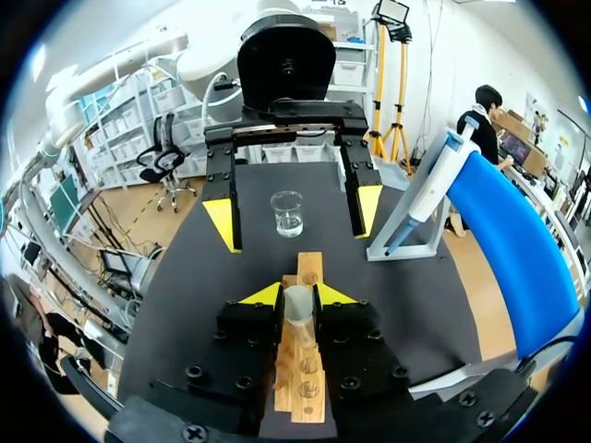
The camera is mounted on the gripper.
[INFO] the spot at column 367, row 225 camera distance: 129 millimeters
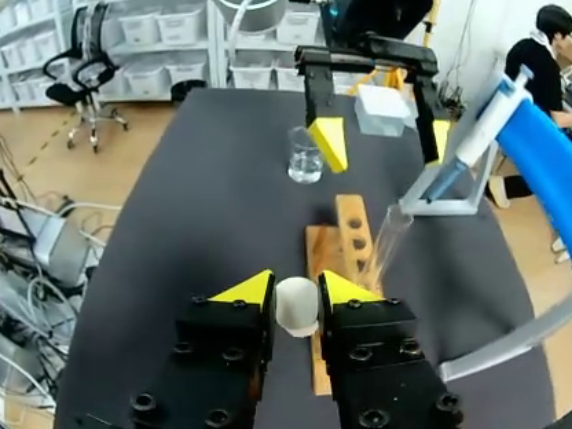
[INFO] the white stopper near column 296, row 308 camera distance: 103 millimeters
